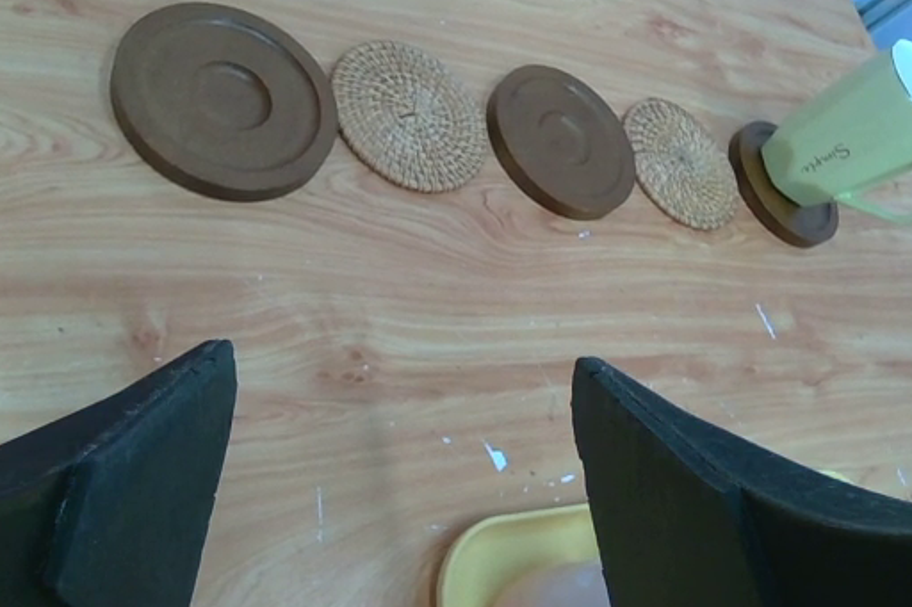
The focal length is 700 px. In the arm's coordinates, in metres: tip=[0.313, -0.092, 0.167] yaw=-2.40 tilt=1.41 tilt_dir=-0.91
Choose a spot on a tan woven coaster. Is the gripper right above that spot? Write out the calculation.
Tan woven coaster: at (412, 121)
Spot straight below the gripper: (232, 500)
Offset right in the image ≈ 0.069 m
Offset up in the image ≈ 0.213 m
Image right, in the arm's axes = (cos(yaw), sin(yaw)) = (cos(-2.40), sin(-2.40)) = (-0.737, -0.675)
Image up, in the arm's axes = (-sin(yaw), cos(yaw)) = (0.675, -0.737)
Move = offset right × image right + offset up × image up = 0.069 × (-0.737, -0.675) + 0.213 × (0.675, -0.737) = (0.093, -0.204) m
New position = tip + move = (0.313, -0.092) + (0.093, -0.204) = (0.406, -0.296) m
Length of the move = √(0.093² + (-0.204)²) = 0.224 m
Lined up (within 0.02 m)? 0.224 ≥ 0.02, so no
